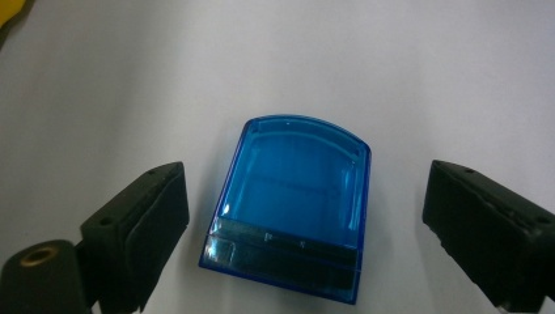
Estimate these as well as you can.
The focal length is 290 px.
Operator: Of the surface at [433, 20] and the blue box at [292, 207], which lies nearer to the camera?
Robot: the blue box at [292, 207]
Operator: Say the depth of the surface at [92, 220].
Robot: 0.060 metres
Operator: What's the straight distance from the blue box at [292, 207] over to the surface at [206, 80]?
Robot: 0.077 metres
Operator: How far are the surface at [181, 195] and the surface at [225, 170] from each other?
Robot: 0.037 metres
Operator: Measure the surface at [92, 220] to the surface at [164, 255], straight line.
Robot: 0.023 metres
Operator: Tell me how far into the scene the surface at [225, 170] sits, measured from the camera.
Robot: 0.124 metres
